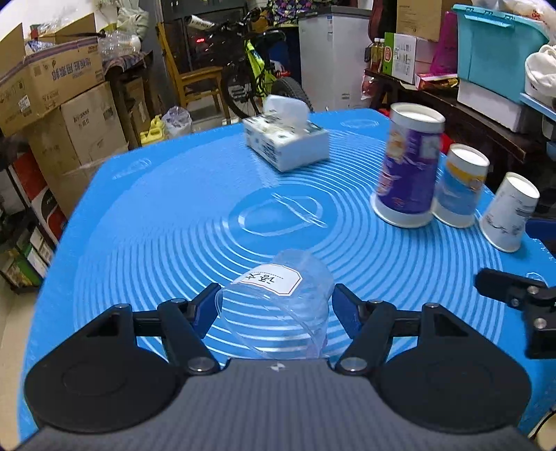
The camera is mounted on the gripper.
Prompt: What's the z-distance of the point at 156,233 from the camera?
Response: Approximately 29.6 cm.

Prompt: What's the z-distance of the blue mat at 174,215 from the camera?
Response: Approximately 31.9 cm.

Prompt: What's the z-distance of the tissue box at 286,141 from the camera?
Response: Approximately 34.6 cm.

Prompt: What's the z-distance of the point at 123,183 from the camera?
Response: Approximately 40.3 cm.

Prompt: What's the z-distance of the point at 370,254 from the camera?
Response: Approximately 25.0 cm.

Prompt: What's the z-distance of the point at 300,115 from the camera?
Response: Approximately 34.4 cm.

